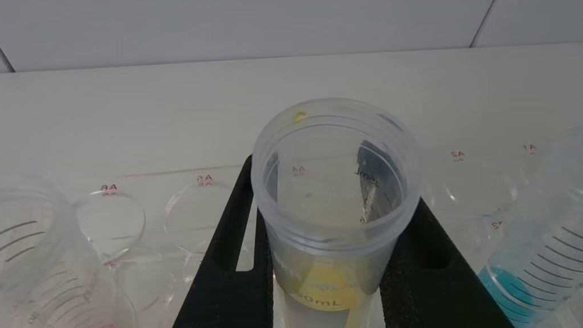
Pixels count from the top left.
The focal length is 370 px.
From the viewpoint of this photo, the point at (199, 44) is 0.292 m away.
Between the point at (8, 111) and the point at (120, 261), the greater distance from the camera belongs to the point at (8, 111).
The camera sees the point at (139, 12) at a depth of 0.265 m.
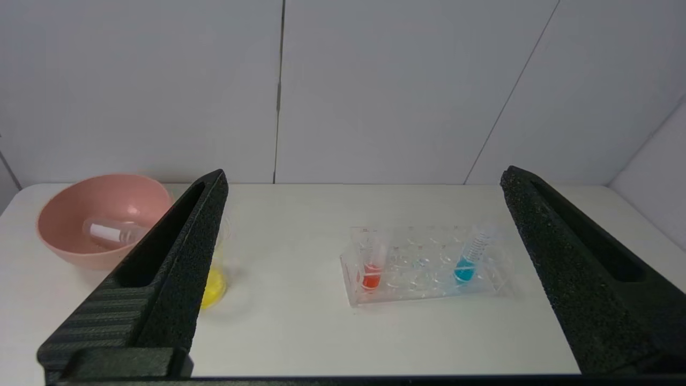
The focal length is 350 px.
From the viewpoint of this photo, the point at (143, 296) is 0.069 m away.
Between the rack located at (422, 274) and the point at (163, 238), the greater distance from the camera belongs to the rack located at (422, 274).
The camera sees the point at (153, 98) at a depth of 0.494 m.
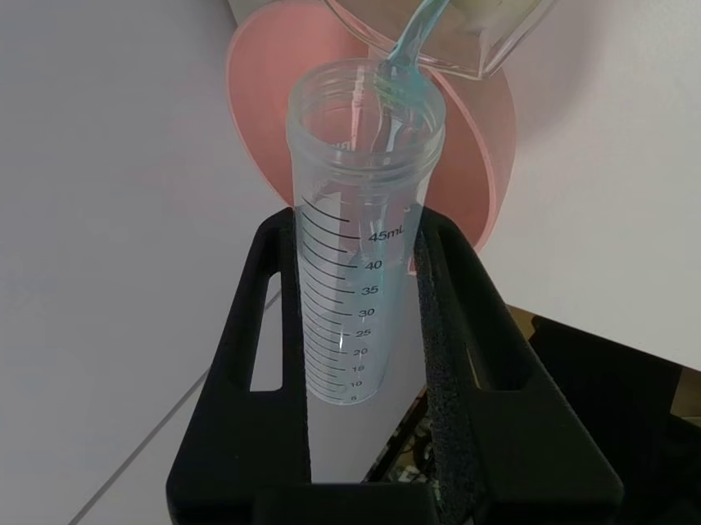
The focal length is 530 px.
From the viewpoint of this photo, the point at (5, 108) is 0.243 m away.
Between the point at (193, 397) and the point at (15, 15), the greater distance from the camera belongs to the point at (193, 397).
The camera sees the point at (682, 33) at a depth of 0.207 m.
